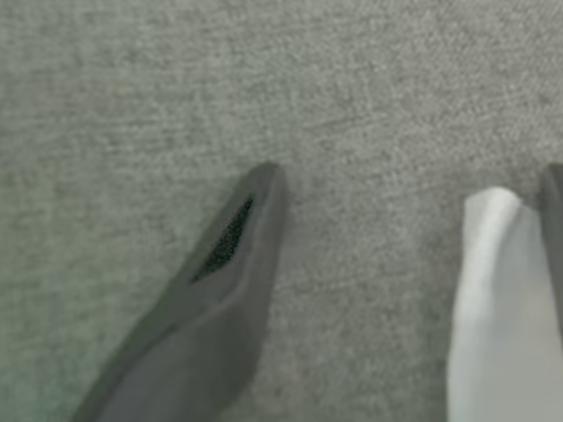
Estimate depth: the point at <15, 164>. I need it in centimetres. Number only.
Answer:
10
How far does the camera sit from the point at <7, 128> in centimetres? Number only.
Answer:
10
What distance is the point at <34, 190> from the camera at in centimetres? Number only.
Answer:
10
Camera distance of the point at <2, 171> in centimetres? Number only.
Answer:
10
